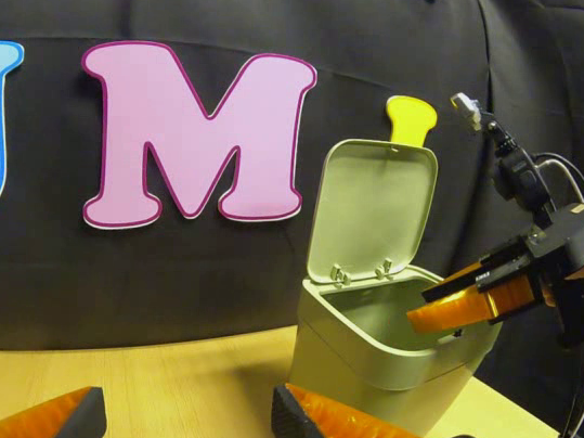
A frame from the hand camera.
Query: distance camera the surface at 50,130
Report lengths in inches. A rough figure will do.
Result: 13 inches
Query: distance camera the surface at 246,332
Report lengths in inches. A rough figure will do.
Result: 26 inches
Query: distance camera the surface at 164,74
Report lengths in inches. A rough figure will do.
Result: 15 inches
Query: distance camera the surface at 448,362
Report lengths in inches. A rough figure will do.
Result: 12 inches
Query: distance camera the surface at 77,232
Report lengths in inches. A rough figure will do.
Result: 16 inches
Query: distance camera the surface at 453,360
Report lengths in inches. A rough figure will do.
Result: 12 inches
